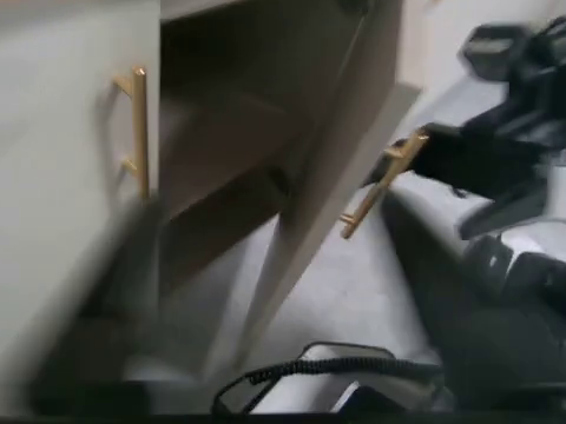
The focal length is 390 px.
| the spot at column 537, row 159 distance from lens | 302 mm |
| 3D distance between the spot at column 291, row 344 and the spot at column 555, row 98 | 638 mm |
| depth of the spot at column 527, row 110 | 321 mm |
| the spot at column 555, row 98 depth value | 321 mm |
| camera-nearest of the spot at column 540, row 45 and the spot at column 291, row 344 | The spot at column 540, row 45 |
